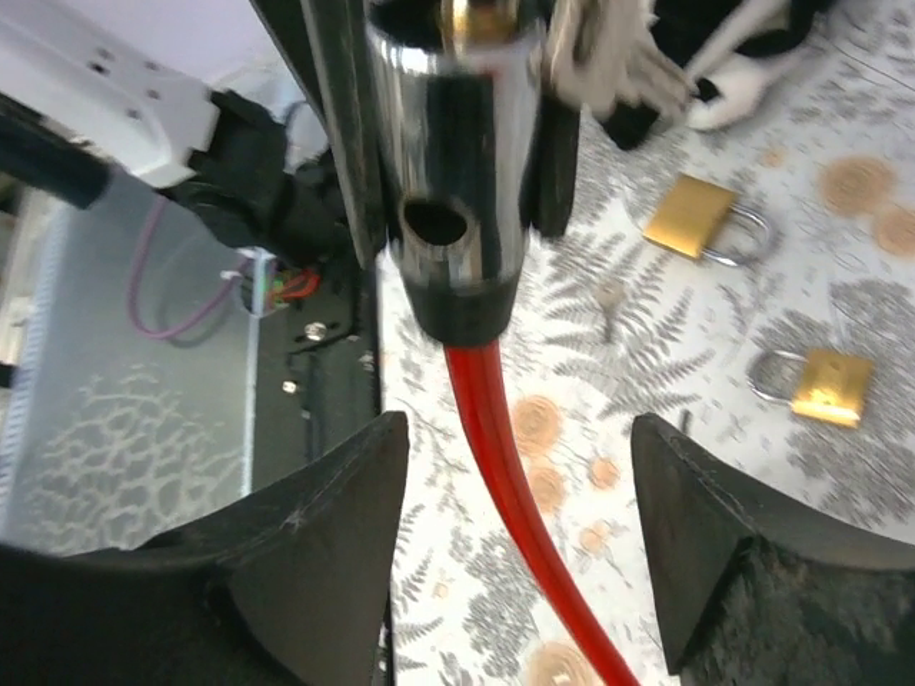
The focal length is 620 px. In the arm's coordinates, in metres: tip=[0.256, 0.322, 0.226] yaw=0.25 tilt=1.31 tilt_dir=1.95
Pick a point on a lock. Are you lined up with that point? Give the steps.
Lock: pixel (835, 379)
Spot straight below the gripper: (520, 425)
Error right in the image ~ 0.078 m
Error up in the image ~ 0.069 m
Image right, in the arm's axes = (cos(yaw), sin(yaw)) = (cos(0.25), sin(0.25)) = (0.969, 0.247)
Image up, in the arm's axes = (-sin(yaw), cos(yaw)) = (-0.247, 0.969)
Move = error right * image right + error up * image up = 0.078 * (0.969, 0.247) + 0.069 * (-0.247, 0.969) = (0.059, 0.086) m
Goal = tip + move = (0.256, 0.322) + (0.059, 0.086) = (0.315, 0.408) m
Distance to move = sqrt(0.059**2 + 0.086**2) = 0.104 m
Lined up (within 0.02 m)? 0.104 >= 0.02, so no
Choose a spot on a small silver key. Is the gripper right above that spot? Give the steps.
Small silver key: pixel (608, 293)
Spot straight below the gripper: (520, 425)
Error right in the image ~ -0.042 m (measured parallel to the ground, though from here the point appears right of the landing spot)
Error up in the image ~ 0.151 m
Image right, in the arm's axes = (cos(yaw), sin(yaw)) = (cos(0.25), sin(0.25)) = (0.969, 0.247)
Image up, in the arm's axes = (-sin(yaw), cos(yaw)) = (-0.247, 0.969)
Move = error right * image right + error up * image up = -0.042 * (0.969, 0.247) + 0.151 * (-0.247, 0.969) = (-0.078, 0.136) m
Goal = tip + move = (0.256, 0.322) + (-0.078, 0.136) = (0.178, 0.458) m
Distance to move = sqrt((-0.078)**2 + 0.136**2) = 0.157 m
Lined up (within 0.02 m)? 0.157 >= 0.02, so no
